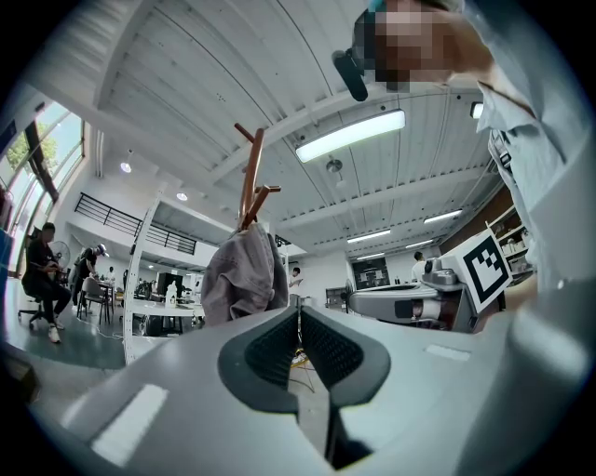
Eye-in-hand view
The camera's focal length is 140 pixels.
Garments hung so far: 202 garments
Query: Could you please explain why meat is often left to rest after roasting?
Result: Resting helps the meat keep more of its juices when it is sliced.
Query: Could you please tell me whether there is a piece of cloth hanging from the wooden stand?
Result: Yes, a greyish cloth is hanging from the wooden stand.
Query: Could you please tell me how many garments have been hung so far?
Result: 202 garments
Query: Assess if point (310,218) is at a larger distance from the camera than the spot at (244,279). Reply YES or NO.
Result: YES
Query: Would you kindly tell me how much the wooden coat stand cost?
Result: I'm sorry, but I can't tell the coat stand's price from the photo.
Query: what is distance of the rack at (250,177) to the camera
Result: approx. 1.1 feet
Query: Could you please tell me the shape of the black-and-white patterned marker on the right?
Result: The marker is square.
